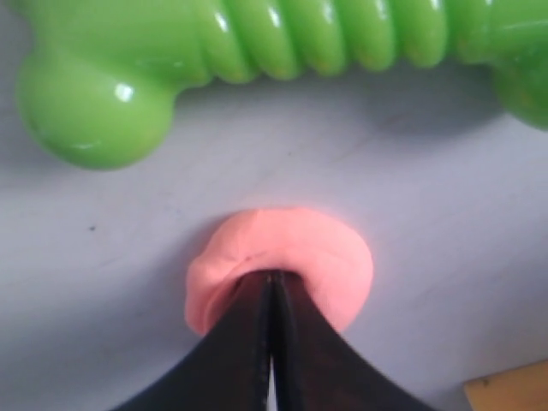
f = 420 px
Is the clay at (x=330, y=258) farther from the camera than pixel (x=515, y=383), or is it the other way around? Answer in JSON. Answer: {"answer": "pixel (x=515, y=383)"}
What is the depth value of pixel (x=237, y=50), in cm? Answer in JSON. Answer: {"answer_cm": 6.9}
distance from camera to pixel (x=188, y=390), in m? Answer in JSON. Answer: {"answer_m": 0.061}
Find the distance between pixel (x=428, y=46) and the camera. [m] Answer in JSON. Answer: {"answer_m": 0.071}
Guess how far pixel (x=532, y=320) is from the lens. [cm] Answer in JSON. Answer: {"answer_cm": 12.1}
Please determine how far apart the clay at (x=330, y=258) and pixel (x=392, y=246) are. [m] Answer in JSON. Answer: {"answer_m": 0.018}
